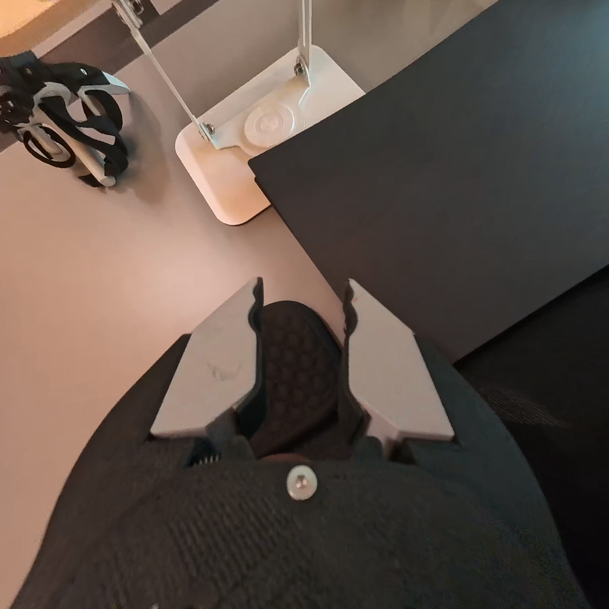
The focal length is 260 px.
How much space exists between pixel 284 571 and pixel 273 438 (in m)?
0.212

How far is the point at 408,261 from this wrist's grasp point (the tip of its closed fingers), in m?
0.135

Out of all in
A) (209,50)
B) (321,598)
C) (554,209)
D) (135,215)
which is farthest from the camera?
(209,50)

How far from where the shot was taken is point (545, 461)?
0.140m

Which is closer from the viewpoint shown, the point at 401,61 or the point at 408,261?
the point at 408,261

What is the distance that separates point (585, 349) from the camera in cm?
16.2

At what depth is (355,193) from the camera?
266 millimetres

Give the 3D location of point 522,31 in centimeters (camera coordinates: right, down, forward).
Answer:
(23.4, -29.3, 27.4)

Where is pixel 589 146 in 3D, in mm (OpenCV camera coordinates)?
(258, -143, 231)

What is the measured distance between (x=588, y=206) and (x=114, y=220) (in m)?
0.505

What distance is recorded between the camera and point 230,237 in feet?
0.988

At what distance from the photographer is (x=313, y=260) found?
25.9 cm

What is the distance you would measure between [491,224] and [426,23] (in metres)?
0.277

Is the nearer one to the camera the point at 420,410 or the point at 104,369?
the point at 420,410

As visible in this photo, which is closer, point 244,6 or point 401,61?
point 401,61

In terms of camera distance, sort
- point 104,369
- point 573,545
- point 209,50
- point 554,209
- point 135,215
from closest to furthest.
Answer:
point 573,545, point 554,209, point 104,369, point 135,215, point 209,50

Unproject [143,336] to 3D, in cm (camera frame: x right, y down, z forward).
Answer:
(-18.7, 3.7, 29.6)

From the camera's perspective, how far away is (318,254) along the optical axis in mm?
259

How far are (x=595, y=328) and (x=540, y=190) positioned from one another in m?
0.134

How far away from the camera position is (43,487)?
28.0 cm

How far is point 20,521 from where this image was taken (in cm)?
27.7

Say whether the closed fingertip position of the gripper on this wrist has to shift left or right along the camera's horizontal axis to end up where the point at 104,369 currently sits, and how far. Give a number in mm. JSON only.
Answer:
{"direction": "left", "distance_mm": 232}

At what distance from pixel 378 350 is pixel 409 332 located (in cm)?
1.7

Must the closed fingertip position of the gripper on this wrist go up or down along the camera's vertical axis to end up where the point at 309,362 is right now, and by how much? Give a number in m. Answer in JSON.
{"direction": "down", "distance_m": 0.070}

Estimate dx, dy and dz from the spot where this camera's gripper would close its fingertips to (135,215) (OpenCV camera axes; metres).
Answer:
(-0.218, -0.100, 0.177)

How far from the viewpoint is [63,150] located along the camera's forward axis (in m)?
0.345

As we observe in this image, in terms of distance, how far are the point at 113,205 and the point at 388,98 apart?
36.5 centimetres
